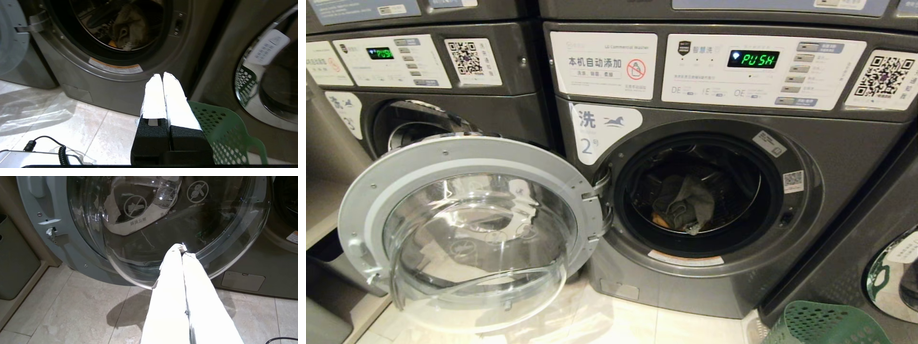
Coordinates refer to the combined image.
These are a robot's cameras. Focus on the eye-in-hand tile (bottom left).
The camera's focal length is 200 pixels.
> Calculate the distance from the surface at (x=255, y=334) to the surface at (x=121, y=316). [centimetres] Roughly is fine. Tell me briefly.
The straight-line distance between the surface at (x=255, y=334) and the surface at (x=121, y=316) is 56 centimetres.
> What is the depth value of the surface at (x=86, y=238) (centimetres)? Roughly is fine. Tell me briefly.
The z-distance from the camera to the surface at (x=86, y=238) is 42 centimetres.
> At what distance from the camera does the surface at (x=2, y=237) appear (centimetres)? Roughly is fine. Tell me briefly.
The camera is separated from the surface at (x=2, y=237) by 88 centimetres.
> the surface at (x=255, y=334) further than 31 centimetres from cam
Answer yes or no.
Yes.
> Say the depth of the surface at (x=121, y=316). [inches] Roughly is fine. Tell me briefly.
The camera is separated from the surface at (x=121, y=316) by 35 inches.
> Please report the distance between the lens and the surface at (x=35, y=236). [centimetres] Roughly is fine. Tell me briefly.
Seen from the camera, the surface at (x=35, y=236) lies at a depth of 97 centimetres.
